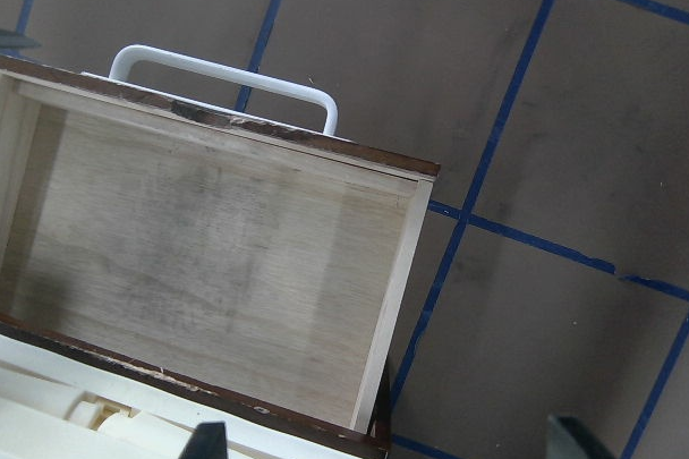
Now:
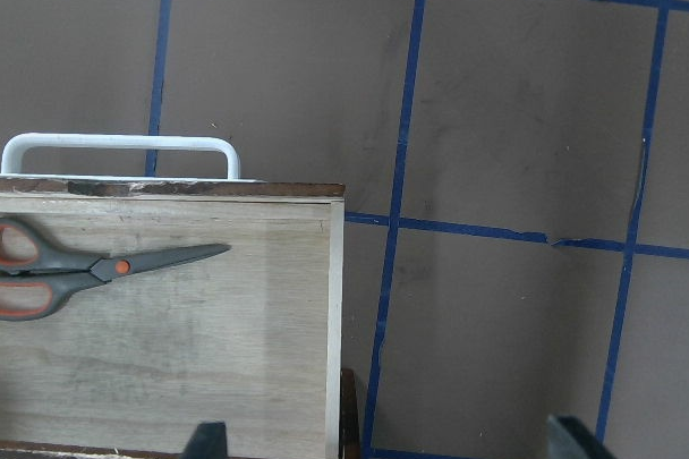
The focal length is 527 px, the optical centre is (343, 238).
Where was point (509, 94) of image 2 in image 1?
[614, 115]
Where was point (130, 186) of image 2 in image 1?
[231, 119]
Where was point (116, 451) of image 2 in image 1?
[161, 370]
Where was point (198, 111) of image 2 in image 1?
[298, 63]
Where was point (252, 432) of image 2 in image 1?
[284, 385]
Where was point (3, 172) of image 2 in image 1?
[111, 78]
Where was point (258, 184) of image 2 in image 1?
[355, 145]
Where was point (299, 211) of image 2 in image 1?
[385, 182]
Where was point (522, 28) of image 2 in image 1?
[646, 51]
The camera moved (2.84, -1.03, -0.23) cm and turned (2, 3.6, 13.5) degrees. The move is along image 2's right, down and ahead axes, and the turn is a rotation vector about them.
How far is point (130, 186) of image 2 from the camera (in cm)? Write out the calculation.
Match in image 1: (231, 119)
Lens distortion: small
With the camera's turn undone = (231, 119) rotated by (-2, -3.6, -13.5) degrees = (174, 170)
Shift in x = 174 - 130 = 44 px
Pixels from centre = 174 - 343 = -169 px
Depth = (focal length × move right - pixels from centre × move ahead) / shift = (527 × 2.84 - (-169) × (-0.23)) / 44 = (1496.68 - 38.87) / 44 = 1457.81 / 44 = 33.1 cm
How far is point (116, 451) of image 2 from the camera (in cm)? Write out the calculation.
Match in image 1: (161, 370)
Lens distortion: small
With the camera's turn undone = (161, 370) rotated by (-2, -3.6, -13.5) degrees = (161, 437)
Shift in x = 161 - 116 = 45 px
Pixels from centre = 161 - 343 = -182 px
Depth = (focal length × move right - pixels from centre × move ahead) / shift = (527 × 2.84 - (-182) × (-0.23)) / 45 = (1496.68 - 41.86) / 45 = 1454.82 / 45 = 32.3 cm
